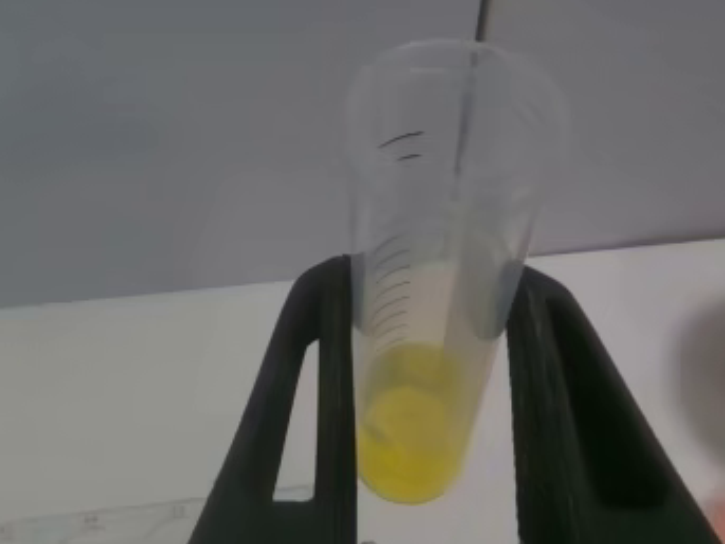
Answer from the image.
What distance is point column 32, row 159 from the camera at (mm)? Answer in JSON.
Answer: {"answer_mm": 368}
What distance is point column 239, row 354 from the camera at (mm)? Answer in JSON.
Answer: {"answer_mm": 431}
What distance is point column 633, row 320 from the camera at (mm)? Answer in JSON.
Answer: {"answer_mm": 447}
